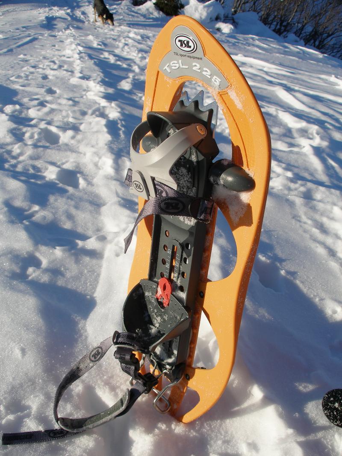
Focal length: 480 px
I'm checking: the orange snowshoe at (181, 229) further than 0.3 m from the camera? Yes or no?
yes
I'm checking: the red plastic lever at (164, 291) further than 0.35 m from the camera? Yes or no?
yes
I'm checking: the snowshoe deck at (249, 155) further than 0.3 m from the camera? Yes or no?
yes
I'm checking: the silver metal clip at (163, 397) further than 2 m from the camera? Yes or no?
no
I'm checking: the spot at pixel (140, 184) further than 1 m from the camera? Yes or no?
no
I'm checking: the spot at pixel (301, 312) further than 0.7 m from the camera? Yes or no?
yes
